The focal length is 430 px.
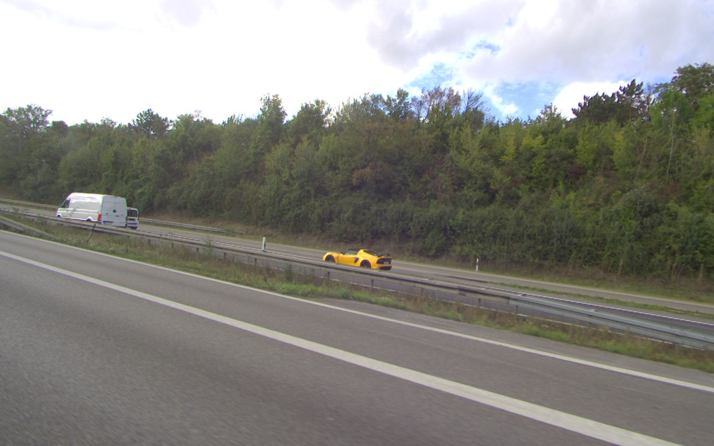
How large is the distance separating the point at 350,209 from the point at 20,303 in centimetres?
3588

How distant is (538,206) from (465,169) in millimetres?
7759

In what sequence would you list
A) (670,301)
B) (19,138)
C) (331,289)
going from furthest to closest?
(19,138), (670,301), (331,289)

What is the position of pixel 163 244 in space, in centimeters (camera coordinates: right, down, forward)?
(-969, 108, 2223)

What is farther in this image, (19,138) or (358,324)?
(19,138)

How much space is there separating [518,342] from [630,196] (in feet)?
100

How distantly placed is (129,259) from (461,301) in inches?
452

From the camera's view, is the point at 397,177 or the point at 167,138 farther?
the point at 167,138

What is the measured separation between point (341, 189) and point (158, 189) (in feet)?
87.0

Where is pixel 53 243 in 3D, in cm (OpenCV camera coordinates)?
(-1228, 83, 1817)

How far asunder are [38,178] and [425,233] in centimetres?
6613

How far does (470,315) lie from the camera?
38.3 ft

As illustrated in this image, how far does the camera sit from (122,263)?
1402 centimetres

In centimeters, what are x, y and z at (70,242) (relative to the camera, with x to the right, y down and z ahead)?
(-1208, 80, 1892)

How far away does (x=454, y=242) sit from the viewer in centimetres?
3837

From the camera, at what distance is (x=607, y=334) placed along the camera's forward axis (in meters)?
10.5

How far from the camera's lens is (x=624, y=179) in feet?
127

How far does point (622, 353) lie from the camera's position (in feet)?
28.8

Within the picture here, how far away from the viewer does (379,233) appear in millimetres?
41606

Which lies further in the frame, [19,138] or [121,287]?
[19,138]

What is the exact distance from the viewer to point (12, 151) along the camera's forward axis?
2933 inches

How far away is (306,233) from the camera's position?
148 feet

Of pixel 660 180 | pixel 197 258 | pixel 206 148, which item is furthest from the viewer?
pixel 206 148
